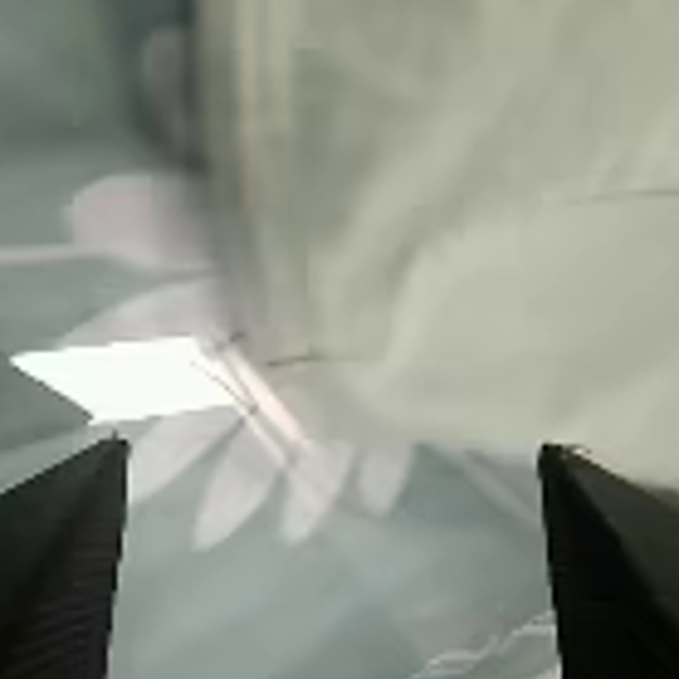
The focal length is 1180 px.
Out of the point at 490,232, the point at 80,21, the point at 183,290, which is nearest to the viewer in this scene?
the point at 80,21

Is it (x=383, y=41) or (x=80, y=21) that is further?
(x=383, y=41)

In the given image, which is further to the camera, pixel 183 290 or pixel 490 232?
pixel 490 232

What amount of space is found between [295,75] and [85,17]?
0.112 ft

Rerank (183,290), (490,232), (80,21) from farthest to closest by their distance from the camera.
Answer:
(490,232), (183,290), (80,21)

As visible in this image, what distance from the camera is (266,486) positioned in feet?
0.664

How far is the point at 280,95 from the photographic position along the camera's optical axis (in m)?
0.165

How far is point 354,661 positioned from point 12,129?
146 mm

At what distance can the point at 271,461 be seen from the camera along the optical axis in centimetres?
20.0

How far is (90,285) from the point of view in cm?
16.0

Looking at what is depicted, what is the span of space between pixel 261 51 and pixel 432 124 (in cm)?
3.8

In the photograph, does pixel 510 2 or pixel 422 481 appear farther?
pixel 422 481

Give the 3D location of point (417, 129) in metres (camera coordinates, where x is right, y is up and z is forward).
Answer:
(0.012, 0.033, 0.185)

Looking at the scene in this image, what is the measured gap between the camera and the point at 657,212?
240 mm

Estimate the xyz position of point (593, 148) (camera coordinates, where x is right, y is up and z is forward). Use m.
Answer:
(0.047, 0.035, 0.216)

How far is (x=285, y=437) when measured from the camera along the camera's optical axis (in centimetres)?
20.0

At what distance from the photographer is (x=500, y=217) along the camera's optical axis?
0.209m

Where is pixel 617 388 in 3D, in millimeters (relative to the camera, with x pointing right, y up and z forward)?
(62, -11, 263)

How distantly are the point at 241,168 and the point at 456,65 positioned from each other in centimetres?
4.1

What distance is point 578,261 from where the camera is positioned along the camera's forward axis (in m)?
0.230

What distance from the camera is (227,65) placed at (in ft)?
0.516

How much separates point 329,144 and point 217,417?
47 mm

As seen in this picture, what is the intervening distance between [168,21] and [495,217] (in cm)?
7.9
